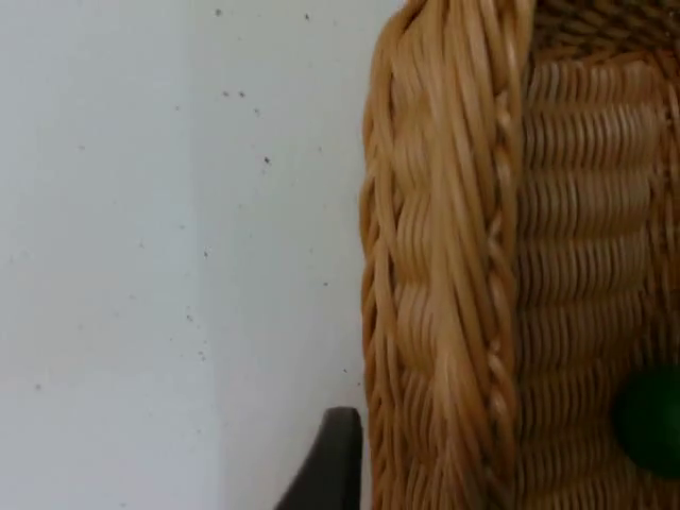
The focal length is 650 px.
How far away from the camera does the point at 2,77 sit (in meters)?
0.13

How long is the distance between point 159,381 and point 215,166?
54 millimetres

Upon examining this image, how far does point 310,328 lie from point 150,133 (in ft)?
0.22

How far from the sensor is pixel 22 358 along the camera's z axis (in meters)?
0.14

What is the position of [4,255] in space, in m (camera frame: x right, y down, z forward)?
(-0.071, -0.002, 0.138)

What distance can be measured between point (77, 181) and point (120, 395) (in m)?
0.05

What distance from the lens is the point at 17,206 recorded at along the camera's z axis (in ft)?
0.45

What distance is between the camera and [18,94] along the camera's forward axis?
136mm

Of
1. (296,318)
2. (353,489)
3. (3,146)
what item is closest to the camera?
(353,489)

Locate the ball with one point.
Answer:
(648, 419)

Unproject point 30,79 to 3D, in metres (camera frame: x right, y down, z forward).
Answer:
(-0.065, -0.039, 0.137)

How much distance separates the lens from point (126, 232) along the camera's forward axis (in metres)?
0.15

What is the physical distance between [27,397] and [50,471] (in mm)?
18

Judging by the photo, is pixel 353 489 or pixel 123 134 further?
pixel 123 134

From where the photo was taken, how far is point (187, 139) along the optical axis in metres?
0.16

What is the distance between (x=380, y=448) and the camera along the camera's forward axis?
6.14 inches

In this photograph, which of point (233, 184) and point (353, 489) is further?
point (233, 184)

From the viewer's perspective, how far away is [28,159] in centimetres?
13.9
